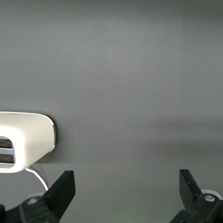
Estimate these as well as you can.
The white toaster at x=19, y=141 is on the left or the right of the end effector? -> The white toaster at x=19, y=141? left.
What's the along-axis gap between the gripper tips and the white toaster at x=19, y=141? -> Still 291 millimetres.
